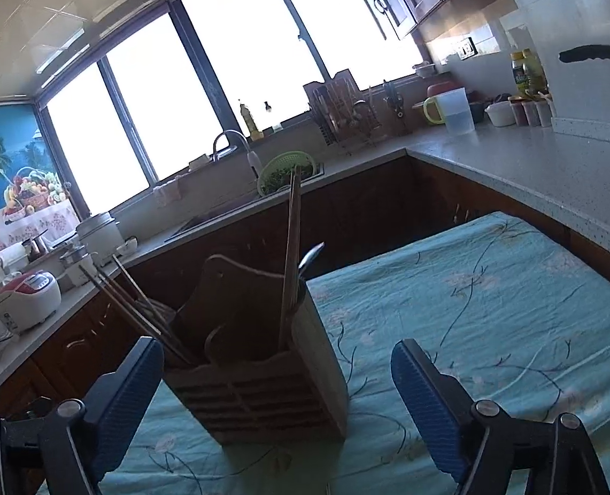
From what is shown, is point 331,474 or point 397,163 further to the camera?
point 397,163

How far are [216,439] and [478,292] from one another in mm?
335

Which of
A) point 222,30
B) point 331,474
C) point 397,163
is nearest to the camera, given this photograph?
point 331,474

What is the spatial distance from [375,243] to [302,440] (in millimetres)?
1115

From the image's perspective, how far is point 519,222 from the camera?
1.442 feet

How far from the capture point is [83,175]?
2108 millimetres

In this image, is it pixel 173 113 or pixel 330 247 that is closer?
pixel 330 247

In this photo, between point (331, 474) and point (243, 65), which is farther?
point (243, 65)

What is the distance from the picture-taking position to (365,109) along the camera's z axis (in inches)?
74.57

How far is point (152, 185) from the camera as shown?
216.4 centimetres

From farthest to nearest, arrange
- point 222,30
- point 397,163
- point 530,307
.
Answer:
1. point 222,30
2. point 397,163
3. point 530,307

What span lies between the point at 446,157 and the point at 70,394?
141.8cm

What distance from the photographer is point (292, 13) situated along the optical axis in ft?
5.966

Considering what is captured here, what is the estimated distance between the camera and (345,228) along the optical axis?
1.312 meters

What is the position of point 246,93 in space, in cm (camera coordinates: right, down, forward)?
(-37.7, -104.9, 203.1)

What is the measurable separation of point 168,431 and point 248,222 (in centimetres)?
119.4

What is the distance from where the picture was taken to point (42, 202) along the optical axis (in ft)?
5.502

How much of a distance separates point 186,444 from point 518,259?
0.463m

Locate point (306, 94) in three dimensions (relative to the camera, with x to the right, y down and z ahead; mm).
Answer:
(22, -952, 1891)

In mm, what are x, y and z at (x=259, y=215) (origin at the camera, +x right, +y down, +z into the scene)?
(-202, -143, 1455)

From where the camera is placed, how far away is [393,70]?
197.8cm

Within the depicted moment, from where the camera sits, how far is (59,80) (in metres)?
1.750

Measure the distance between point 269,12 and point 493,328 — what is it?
2312mm
